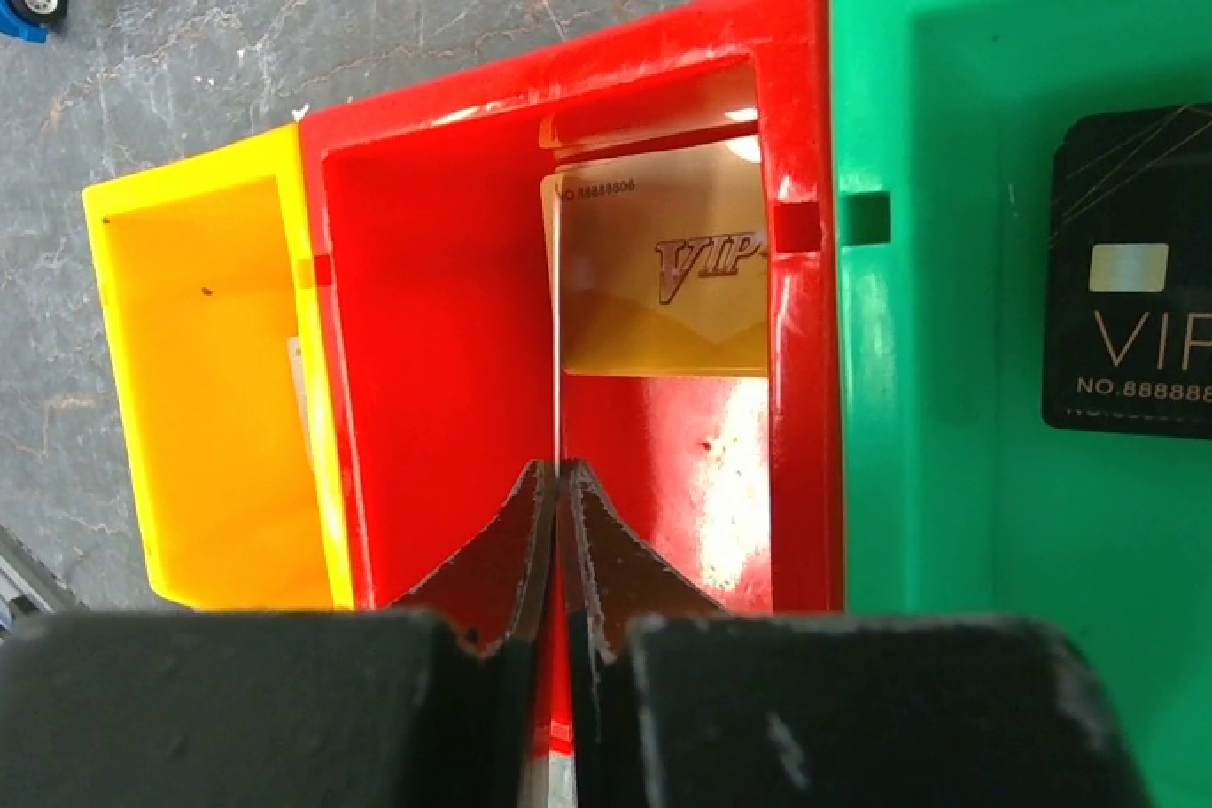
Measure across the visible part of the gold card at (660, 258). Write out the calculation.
True size ≈ 5.5 cm
Endpoints: (648, 154), (674, 374)
Apparent size = √((674 − 648)² + (374 − 154)²) = 222 px
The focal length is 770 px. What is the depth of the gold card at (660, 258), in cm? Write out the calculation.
Depth = focal length × true size / apparent size = 770 × 5.5 / 222 = 19.1 cm
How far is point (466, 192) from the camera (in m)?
0.194
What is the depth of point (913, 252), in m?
0.101
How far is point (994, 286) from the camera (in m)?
0.147
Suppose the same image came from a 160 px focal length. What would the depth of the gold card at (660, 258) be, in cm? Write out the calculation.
Depth = focal length × true size / apparent size = 160 × 5.5 / 222 = 4.0 cm
